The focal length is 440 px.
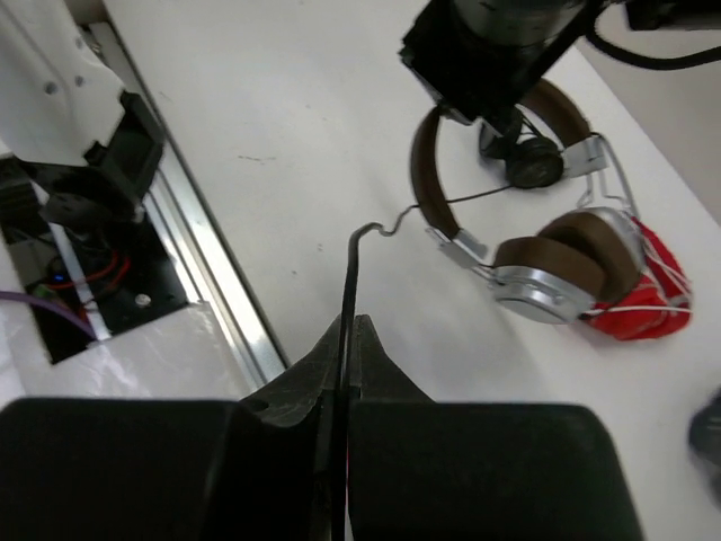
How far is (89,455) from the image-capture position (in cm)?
3.1

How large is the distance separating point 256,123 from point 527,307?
36.2 centimetres

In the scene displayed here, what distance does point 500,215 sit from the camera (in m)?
0.559

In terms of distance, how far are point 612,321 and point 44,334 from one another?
54.7 centimetres

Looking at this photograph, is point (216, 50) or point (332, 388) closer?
point (332, 388)

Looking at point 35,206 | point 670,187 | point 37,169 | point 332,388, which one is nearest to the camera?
point 332,388

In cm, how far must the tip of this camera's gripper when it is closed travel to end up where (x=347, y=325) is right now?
2.0

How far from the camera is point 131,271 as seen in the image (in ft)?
1.293

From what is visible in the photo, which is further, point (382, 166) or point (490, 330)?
point (382, 166)

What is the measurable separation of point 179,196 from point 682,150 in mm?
741

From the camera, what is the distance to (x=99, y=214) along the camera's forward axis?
0.314 m

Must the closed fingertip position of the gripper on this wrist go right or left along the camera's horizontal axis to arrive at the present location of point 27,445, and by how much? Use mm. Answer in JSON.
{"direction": "left", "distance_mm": 19}

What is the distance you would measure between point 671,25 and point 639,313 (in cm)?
38.9

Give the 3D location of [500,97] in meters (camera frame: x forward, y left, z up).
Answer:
(0.244, -0.072, 0.094)

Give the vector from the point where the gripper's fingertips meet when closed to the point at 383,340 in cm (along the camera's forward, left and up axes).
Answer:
(29.6, -1.9, -5.5)

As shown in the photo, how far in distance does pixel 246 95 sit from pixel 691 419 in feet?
2.138

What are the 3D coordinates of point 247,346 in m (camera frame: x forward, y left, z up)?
(0.403, 0.112, -0.072)

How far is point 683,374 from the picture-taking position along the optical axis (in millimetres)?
547

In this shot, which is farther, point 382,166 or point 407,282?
point 382,166

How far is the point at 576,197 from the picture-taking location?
615 mm

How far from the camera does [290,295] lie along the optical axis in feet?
1.426

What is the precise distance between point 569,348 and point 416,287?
19.7 cm

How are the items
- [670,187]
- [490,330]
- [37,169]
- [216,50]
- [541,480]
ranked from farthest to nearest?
[670,187] → [216,50] → [490,330] → [37,169] → [541,480]

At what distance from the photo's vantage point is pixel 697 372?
556 millimetres

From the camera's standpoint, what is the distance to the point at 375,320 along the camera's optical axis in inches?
17.76

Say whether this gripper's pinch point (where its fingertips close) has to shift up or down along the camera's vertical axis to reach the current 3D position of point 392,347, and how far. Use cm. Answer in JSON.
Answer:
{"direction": "down", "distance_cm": 6.2}

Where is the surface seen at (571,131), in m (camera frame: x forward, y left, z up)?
(0.339, -0.156, 0.105)
